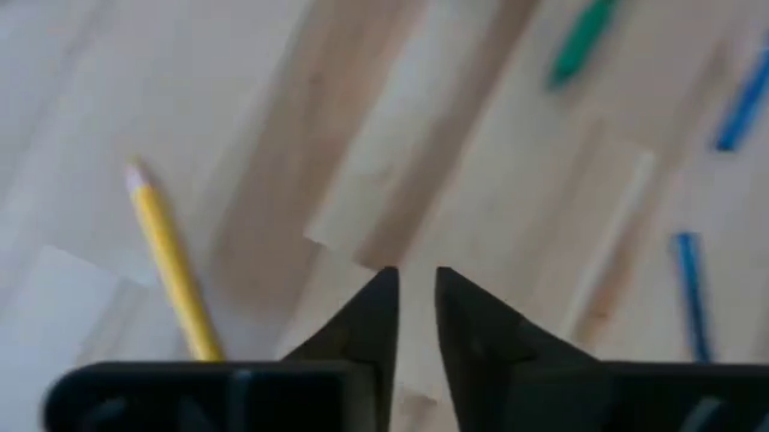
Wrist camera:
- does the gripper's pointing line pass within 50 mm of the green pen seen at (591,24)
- No.
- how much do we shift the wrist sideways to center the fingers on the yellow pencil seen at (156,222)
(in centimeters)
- Left: 10.2 cm.
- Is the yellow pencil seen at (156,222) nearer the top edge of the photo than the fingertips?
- Yes.
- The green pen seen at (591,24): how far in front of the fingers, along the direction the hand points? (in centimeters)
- Around 10.1 cm.
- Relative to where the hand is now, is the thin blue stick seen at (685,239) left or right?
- Right.
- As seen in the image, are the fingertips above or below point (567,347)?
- Above.
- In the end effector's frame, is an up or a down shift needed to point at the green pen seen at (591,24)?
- Up.
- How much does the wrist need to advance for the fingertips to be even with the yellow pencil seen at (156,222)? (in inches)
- Around 1.9 in.
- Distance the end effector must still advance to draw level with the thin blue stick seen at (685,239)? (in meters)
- Around 0.078 m.
